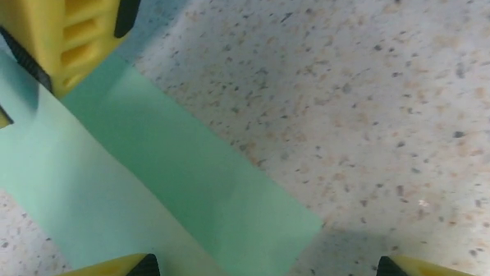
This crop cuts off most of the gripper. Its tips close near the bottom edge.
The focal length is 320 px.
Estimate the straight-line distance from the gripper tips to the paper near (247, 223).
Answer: 3.4 centimeters
